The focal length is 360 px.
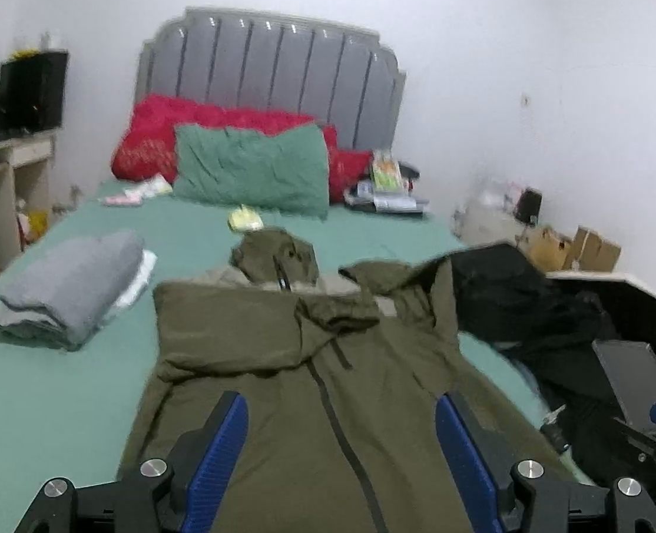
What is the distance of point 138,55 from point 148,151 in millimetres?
717

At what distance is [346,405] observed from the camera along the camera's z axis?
46.7 cm

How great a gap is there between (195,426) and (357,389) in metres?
0.232

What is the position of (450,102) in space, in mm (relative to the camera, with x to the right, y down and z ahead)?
(760, -1053, 2050)

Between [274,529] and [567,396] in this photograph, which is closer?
[274,529]

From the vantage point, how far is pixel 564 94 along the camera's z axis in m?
1.974

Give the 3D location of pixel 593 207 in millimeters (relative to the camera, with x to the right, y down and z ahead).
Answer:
(1657, -419, 1822)

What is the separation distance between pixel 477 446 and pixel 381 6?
2236 millimetres

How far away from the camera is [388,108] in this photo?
191.5 cm

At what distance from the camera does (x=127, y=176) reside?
1367mm

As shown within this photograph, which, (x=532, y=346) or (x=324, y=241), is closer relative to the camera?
(x=532, y=346)

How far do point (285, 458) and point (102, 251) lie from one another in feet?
1.646

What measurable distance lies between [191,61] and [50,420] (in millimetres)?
1802

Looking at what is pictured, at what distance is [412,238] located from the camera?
1.287 m

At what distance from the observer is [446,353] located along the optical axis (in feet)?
1.970

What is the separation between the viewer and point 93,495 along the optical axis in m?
0.061

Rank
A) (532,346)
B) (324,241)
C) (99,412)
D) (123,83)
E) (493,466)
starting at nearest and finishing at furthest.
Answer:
(493,466)
(99,412)
(532,346)
(324,241)
(123,83)

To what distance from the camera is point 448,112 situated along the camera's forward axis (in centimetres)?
208.2

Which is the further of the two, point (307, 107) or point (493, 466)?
point (307, 107)

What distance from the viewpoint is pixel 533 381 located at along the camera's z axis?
1.931 feet

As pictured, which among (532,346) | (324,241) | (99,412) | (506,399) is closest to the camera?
(99,412)

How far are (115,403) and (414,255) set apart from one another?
0.942m

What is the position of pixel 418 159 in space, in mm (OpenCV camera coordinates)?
(565, -688, 2194)
